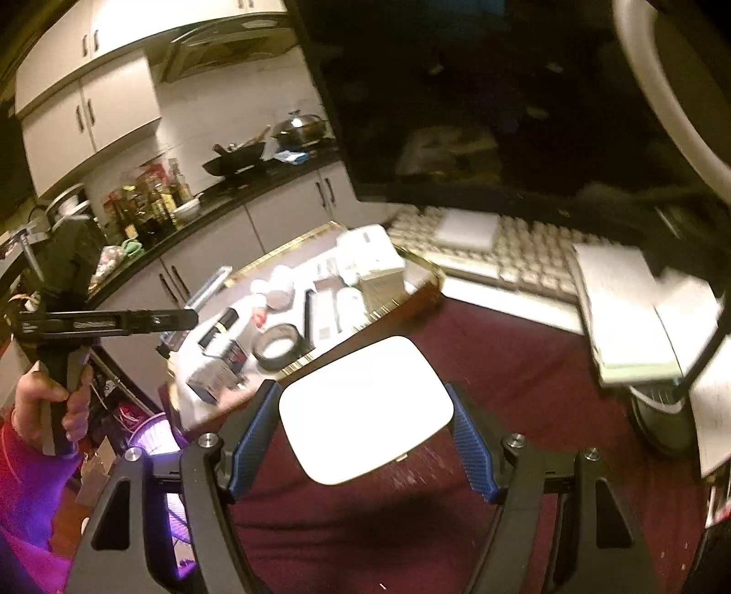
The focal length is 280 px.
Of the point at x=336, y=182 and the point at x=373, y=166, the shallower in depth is the point at x=373, y=166.
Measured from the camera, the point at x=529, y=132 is 10in away.
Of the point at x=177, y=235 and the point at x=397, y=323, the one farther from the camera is the point at x=177, y=235.
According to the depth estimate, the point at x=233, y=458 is 3in from the camera.
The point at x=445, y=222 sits 14in from the camera.
